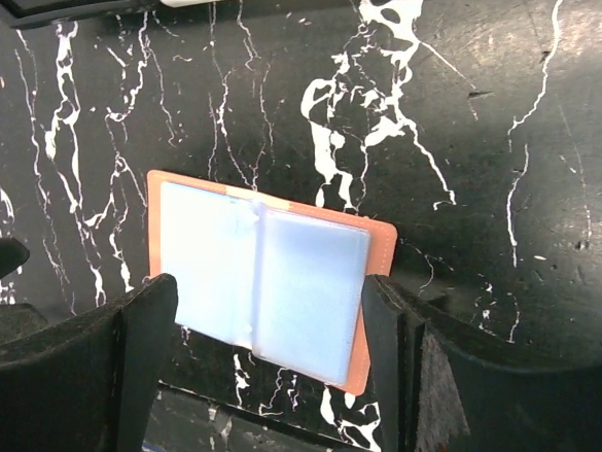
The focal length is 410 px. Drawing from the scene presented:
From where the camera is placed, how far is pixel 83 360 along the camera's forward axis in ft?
0.25

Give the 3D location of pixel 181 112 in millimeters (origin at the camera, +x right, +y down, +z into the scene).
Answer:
(-71, -67, 240)

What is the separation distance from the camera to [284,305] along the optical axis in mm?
233

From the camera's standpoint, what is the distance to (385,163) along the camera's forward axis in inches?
7.78

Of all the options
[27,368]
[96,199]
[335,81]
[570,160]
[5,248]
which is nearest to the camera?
[27,368]

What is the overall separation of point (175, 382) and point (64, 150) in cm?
19.2

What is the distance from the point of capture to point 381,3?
0.18 metres

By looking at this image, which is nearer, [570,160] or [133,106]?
[570,160]

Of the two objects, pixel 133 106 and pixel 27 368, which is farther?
pixel 133 106

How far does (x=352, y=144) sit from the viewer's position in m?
0.20

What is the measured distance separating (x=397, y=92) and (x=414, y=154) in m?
0.03

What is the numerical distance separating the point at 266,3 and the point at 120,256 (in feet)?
0.66

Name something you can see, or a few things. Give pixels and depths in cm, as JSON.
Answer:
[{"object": "holder", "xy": [264, 279], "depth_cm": 23.5}]

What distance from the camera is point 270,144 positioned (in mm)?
221

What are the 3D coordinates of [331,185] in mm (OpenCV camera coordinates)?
(16, -21, 212)

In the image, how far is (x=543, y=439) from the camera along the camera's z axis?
2.05 inches

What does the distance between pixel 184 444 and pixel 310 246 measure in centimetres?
22.4

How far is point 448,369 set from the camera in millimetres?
73
